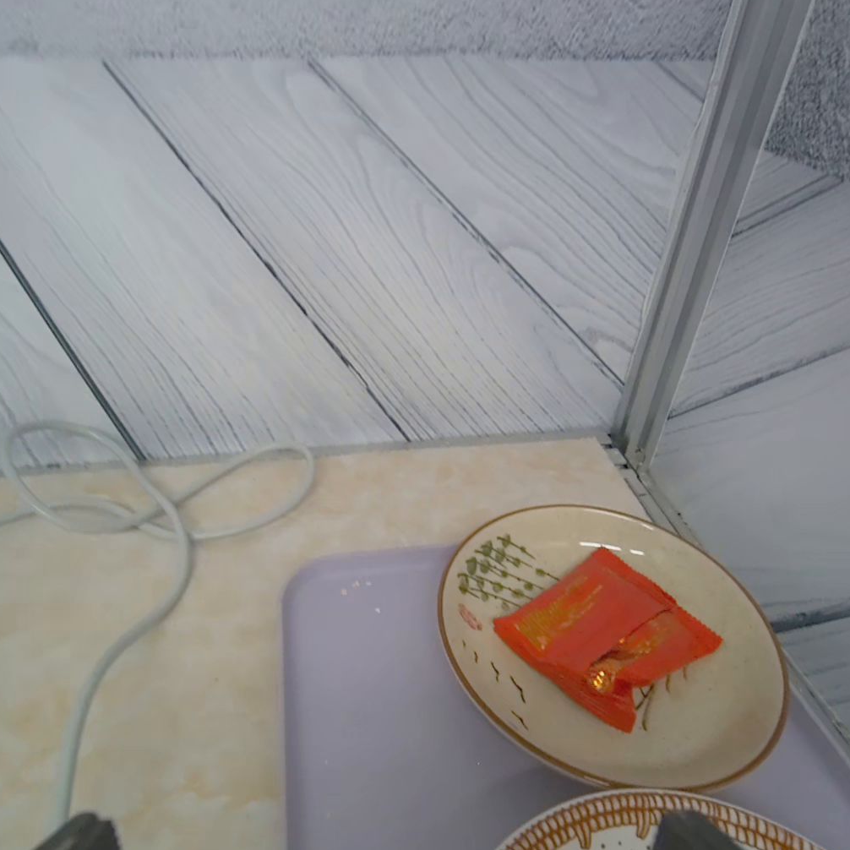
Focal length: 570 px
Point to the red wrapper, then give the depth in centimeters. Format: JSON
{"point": [607, 635], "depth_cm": 29.5}
